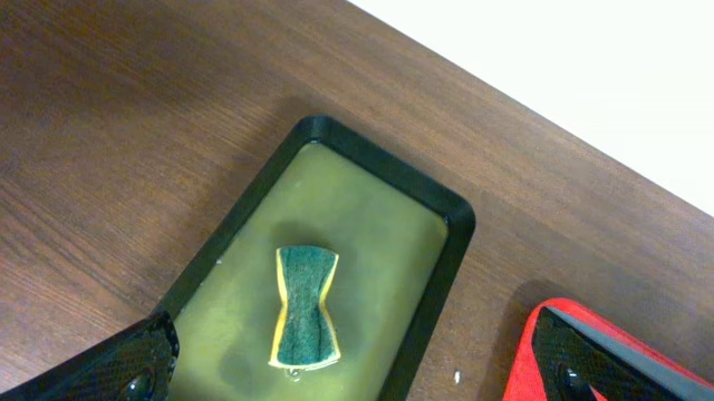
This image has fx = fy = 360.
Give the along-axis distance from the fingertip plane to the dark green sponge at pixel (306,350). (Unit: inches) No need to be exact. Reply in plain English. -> Along where the gripper points, the separation between its tips and the dark green sponge at pixel (306,350) is 5 inches.
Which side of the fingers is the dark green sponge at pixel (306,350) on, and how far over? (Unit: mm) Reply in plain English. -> Relative to the jaws, the side-to-side position of the dark green sponge at pixel (306,350) is 38 millimeters to the left.
